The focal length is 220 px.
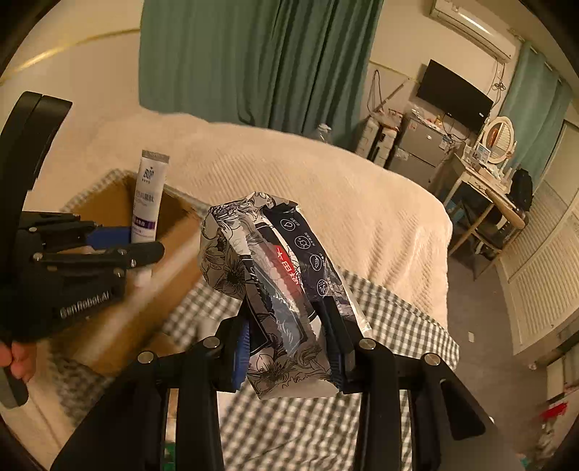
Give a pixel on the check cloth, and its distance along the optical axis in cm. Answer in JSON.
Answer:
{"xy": [380, 326], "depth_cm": 36.5}

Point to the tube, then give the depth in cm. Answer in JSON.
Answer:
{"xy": [148, 195], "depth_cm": 16.8}

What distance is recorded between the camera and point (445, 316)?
42.1 cm

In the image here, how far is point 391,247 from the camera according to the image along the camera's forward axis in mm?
501

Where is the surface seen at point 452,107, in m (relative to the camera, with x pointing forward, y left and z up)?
(1.385, -1.535, 1.273)

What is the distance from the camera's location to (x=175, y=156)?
56.0cm

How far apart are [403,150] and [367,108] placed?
0.601 metres

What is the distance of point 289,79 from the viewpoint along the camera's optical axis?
6.261 feet

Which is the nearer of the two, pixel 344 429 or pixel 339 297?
pixel 339 297

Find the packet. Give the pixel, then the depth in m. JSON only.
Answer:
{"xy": [275, 275], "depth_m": 0.106}

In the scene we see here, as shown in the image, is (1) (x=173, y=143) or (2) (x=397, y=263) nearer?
(2) (x=397, y=263)

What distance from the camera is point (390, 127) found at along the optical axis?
1541 mm

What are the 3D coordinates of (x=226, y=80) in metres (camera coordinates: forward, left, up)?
(1.340, 0.477, 1.246)

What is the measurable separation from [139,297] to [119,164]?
0.548 metres

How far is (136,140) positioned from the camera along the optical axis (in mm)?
596

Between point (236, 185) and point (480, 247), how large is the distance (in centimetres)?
245.0

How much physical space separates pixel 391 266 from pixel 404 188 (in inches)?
11.21

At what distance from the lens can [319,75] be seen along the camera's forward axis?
175.1cm

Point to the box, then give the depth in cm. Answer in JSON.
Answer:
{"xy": [173, 232], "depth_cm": 26.3}

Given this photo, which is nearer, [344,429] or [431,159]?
[344,429]

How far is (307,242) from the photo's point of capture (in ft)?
0.418
